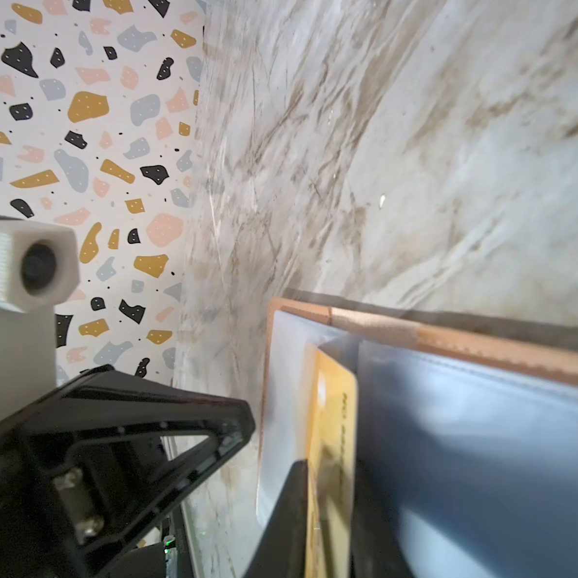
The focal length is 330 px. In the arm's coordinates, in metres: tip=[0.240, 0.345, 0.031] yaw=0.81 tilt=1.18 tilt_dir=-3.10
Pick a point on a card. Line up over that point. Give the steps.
Card: pixel (332, 420)
Going straight down, the gripper lands at: (374, 470)
Offset right in the image ≈ 0.007 m (measured parallel to the ground, though from here the point appears left of the landing spot)
Offset up in the image ≈ 0.016 m
Image right, in the arm's axes = (cos(yaw), sin(yaw)) = (cos(0.81), sin(0.81)) = (0.689, 0.724)
Image up, in the arm's axes = (-sin(yaw), cos(yaw)) = (-0.724, 0.689)
Move = offset right × image right + offset up × image up = 0.007 × (0.689, 0.724) + 0.016 × (-0.724, 0.689) = (-0.007, 0.016) m
New position = tip + move = (0.240, 0.345) + (-0.007, 0.016) = (0.233, 0.361) m
Distance to move = √((-0.007)² + 0.016²) = 0.017 m
Lined up before moving (within 0.02 m)? 0.017 < 0.02, so yes
